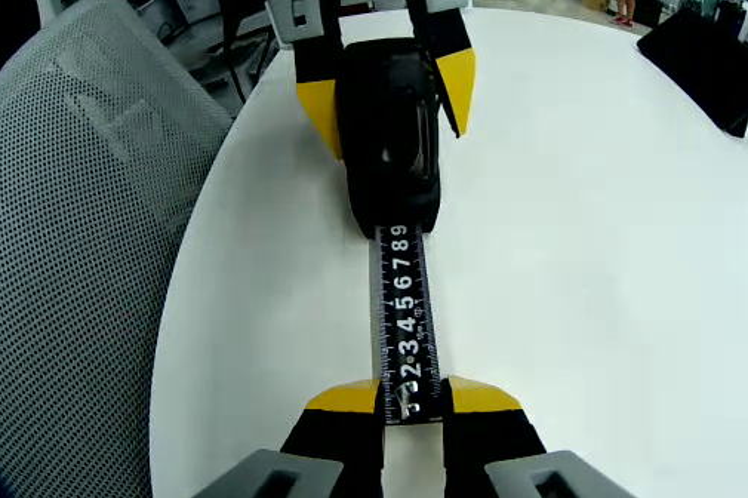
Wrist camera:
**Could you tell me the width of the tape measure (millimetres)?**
22

